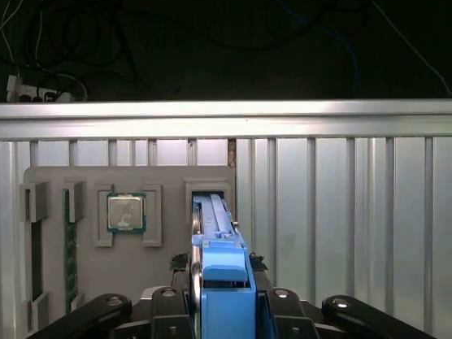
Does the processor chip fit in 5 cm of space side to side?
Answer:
yes
